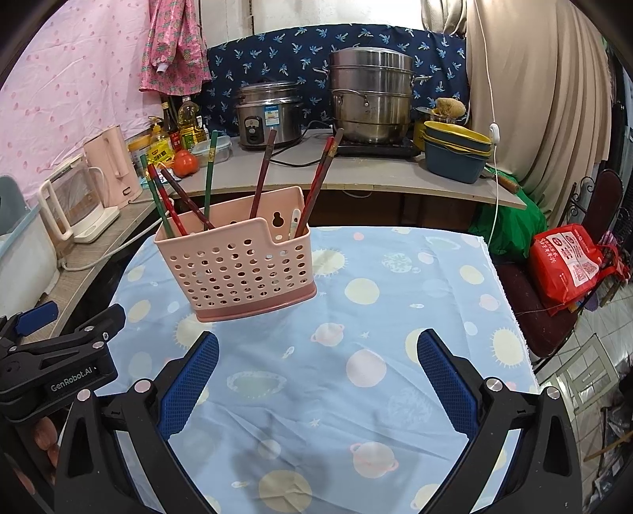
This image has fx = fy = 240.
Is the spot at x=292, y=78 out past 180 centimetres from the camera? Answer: Nope.
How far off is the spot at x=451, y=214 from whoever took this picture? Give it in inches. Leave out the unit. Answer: 28.5
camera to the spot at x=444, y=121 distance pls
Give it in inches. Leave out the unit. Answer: 27.8
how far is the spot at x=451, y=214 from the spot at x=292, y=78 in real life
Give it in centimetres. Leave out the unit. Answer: 87.2
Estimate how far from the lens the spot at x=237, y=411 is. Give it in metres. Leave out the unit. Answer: 0.232
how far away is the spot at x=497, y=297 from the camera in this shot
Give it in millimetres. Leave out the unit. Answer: 326
